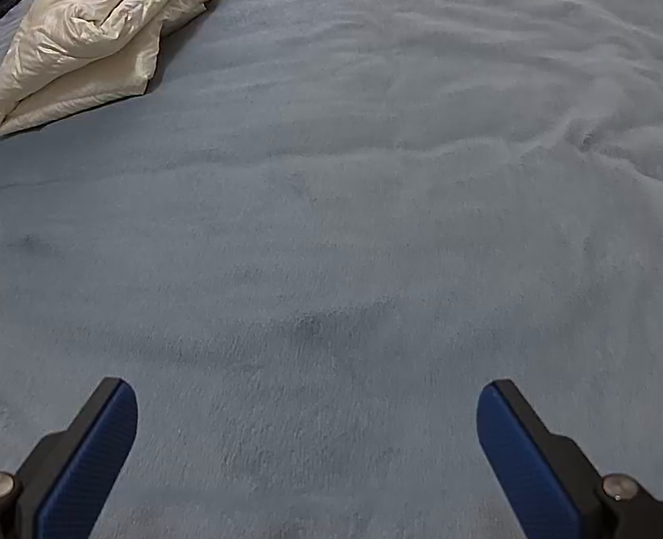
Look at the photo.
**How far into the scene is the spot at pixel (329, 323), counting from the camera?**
The depth is 30.1 cm.

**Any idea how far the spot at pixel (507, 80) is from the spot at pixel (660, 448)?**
About 33.5 cm.

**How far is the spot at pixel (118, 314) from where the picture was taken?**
Roughly 33.9 cm from the viewpoint.

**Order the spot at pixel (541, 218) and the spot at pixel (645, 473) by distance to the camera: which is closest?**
I'd say the spot at pixel (645, 473).

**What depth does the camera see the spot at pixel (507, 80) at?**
Estimated at 40.9 cm.

